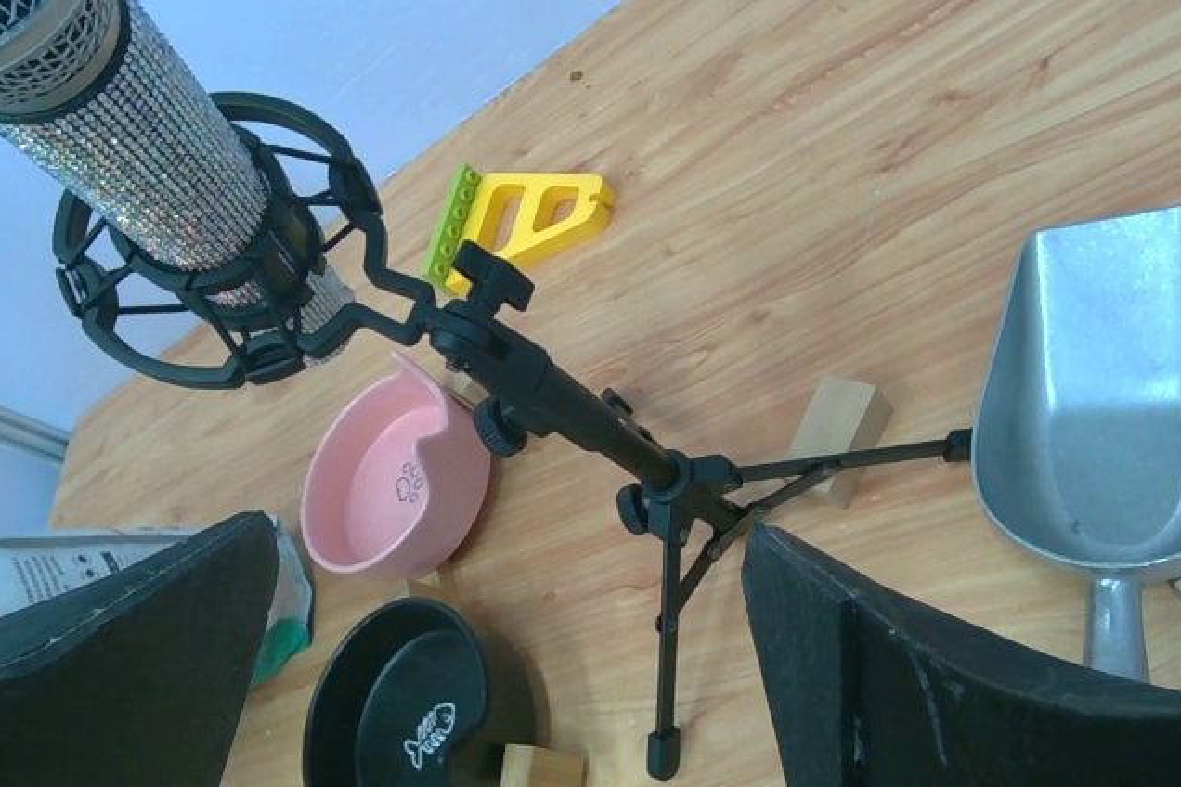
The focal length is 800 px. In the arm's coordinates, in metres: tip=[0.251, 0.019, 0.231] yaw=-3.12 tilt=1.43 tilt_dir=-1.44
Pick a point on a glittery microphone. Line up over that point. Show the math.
Glittery microphone: at (67, 73)
Spot straight below the gripper: (874, 716)
Error right in the picture ≈ -0.040 m
Error up in the picture ≈ 0.077 m
Picture right, in the arm's axes = (cos(yaw), sin(yaw)) = (cos(-3.12), sin(-3.12)) = (-1.000, -0.022)
Picture up, in the arm's axes = (-sin(yaw), cos(yaw)) = (0.022, -1.000)
Move = error right × picture right + error up × picture up = -0.040 × (-1.000, -0.022) + 0.077 × (0.022, -1.000) = (0.042, -0.076) m
New position = tip + move = (0.251, 0.019) + (0.042, -0.076) = (0.293, -0.057) m
Length of the move = √(0.042² + (-0.076)²) = 0.087 m
Lined up already (within 0.02 m)? 0.087 ≥ 0.02, so no
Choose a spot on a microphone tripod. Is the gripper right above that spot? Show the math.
Microphone tripod: at (537, 403)
Spot straight below the gripper: (874, 716)
Error right in the picture ≈ -0.046 m
Error up in the picture ≈ 0.083 m
Picture right, in the arm's axes = (cos(yaw), sin(yaw)) = (cos(-3.12), sin(-3.12)) = (-1.000, -0.022)
Picture up, in the arm's axes = (-sin(yaw), cos(yaw)) = (0.022, -1.000)
Move = error right × picture right + error up × picture up = -0.046 × (-1.000, -0.022) + 0.083 × (0.022, -1.000) = (0.048, -0.082) m
New position = tip + move = (0.251, 0.019) + (0.048, -0.082) = (0.299, -0.063) m
Length of the move = √(0.048² + (-0.082)²) = 0.095 m
Lined up (within 0.02 m)? 0.095 ≥ 0.02, so no
